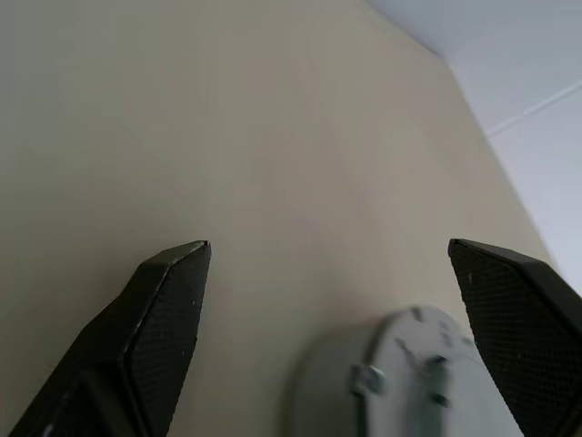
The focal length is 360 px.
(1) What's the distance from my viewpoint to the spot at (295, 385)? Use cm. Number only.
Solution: 12.3
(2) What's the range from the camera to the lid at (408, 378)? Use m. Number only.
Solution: 0.113
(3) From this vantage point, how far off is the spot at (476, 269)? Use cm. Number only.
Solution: 8.7
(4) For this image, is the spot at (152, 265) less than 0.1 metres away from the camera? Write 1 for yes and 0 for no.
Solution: 1
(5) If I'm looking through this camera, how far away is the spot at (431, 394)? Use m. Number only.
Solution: 0.113
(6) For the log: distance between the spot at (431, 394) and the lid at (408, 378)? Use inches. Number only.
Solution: 0.4
